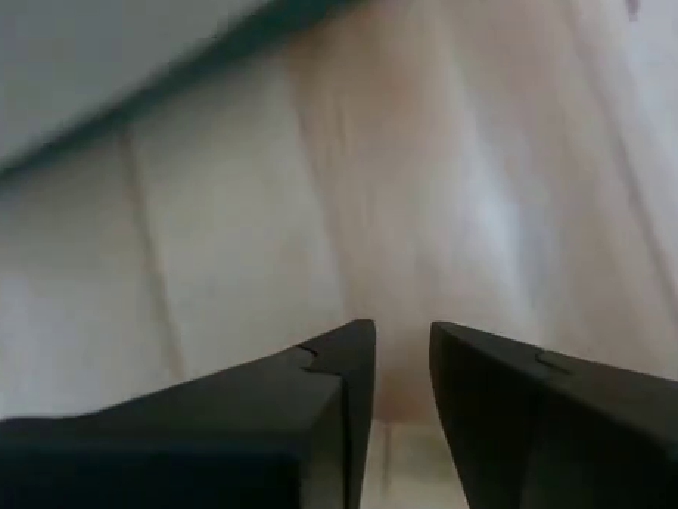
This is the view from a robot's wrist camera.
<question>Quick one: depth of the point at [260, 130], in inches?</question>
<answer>4.6 in or so.</answer>
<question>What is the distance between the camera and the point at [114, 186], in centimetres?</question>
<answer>Its depth is about 11.9 cm.</answer>
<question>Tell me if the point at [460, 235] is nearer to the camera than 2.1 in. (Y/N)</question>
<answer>N</answer>
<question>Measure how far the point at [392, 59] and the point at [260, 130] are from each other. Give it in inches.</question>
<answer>About 1.5 in, straight-line.</answer>
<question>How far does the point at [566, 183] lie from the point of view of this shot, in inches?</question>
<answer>About 4.4 in.</answer>
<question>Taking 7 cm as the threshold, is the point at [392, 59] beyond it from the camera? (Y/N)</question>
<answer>Y</answer>
